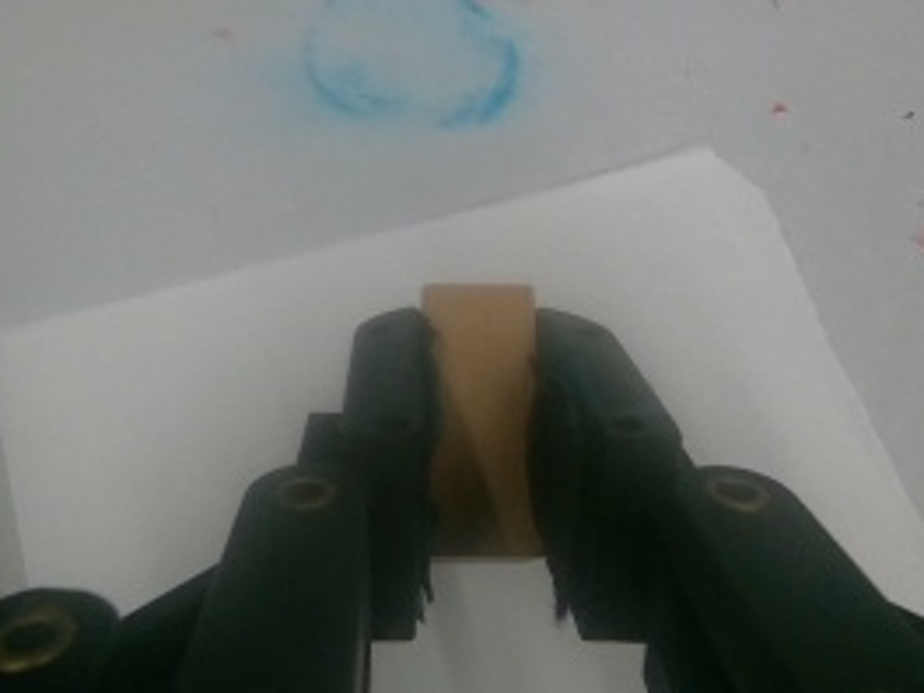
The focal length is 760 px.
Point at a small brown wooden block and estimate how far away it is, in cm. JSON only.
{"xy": [481, 316], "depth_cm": 10.6}
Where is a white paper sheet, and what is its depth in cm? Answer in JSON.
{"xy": [162, 386], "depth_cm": 13.6}
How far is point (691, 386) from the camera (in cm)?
14.5
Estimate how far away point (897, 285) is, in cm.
15.9
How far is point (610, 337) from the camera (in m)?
0.100
